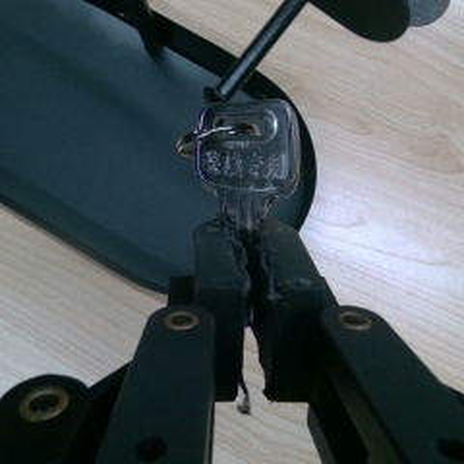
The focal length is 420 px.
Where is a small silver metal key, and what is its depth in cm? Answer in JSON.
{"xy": [244, 140], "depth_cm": 10.0}
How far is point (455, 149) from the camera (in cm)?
28.4
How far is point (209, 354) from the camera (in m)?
0.066
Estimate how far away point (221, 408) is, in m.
0.278
